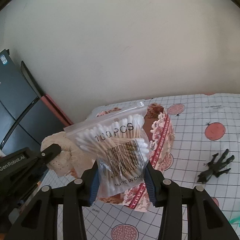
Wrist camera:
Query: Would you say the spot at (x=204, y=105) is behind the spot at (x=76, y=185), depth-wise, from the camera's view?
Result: yes
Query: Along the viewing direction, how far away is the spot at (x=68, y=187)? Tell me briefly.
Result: Around 64 millimeters.
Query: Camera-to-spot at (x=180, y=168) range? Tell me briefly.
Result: I'd estimate 253 millimeters.
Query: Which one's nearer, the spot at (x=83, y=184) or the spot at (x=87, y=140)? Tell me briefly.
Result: Looks like the spot at (x=83, y=184).
